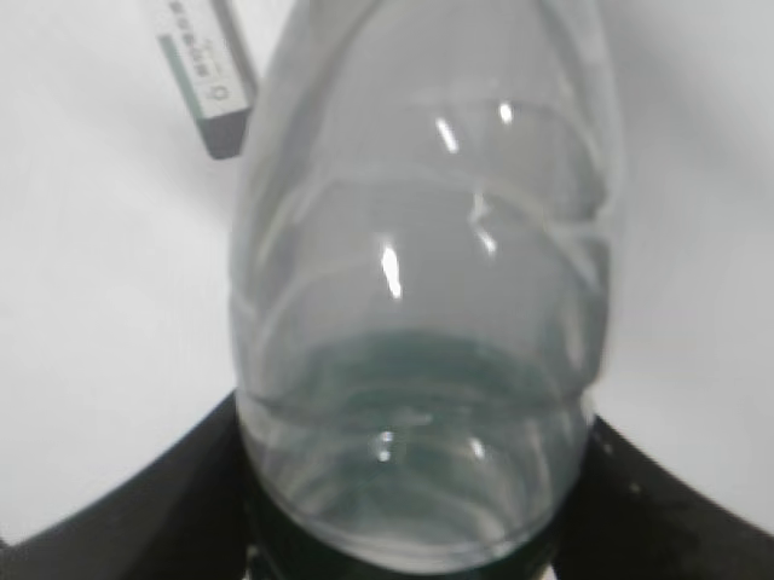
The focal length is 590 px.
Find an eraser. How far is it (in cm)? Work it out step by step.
Location: (206, 71)
Edges: (177, 83), (247, 58)
Apparent size = √((247 − 177)² + (83 − 58)²) = 74 px
True size ≈ 2.1 cm
Depth = focal length × true size / apparent size = 590 × 2.1 / 74 = 16.7 cm
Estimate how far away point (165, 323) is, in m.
0.193
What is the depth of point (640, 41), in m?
0.143
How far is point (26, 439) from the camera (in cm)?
22.5
